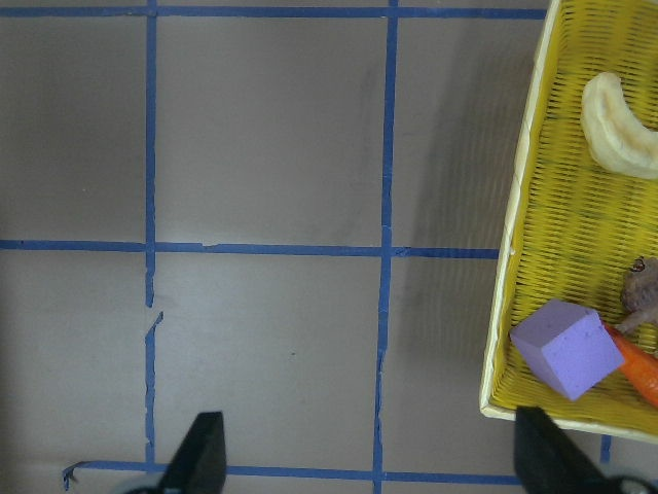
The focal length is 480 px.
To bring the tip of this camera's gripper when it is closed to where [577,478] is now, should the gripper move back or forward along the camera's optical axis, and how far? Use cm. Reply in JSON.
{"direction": "back", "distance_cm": 5.0}

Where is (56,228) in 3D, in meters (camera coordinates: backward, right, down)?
(-0.494, -0.285, -0.020)

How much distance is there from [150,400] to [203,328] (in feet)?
0.32

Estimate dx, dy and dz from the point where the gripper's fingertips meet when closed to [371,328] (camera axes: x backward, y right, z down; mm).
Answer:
(-329, 30, 24)

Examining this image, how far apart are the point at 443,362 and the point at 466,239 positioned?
0.13 meters

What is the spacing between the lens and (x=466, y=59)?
46.6 centimetres

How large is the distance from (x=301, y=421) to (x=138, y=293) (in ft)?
0.71

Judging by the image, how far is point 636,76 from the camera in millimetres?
459

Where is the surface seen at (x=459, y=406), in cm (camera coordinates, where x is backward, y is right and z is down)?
(-49.3, 13.3, 16.2)

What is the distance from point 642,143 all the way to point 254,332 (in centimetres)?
40.8

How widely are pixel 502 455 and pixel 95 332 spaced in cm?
44.4

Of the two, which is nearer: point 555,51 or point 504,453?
point 555,51

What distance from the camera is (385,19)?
1.528ft

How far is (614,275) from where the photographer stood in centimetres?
47.2

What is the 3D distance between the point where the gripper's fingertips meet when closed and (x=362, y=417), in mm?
357

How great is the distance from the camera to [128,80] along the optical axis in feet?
1.57

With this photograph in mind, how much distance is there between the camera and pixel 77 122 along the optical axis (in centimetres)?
48.5

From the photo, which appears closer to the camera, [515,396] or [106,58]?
[515,396]

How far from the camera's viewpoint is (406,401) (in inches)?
19.46

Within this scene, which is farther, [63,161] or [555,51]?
[63,161]

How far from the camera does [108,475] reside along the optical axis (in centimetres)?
51.3

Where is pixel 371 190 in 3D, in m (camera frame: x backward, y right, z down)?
(-0.479, 0.042, -0.058)

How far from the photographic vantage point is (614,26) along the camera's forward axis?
0.45 meters

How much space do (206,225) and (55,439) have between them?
0.941ft

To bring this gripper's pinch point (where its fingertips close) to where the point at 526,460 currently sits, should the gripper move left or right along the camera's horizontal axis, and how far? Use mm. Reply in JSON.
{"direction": "right", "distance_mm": 44}
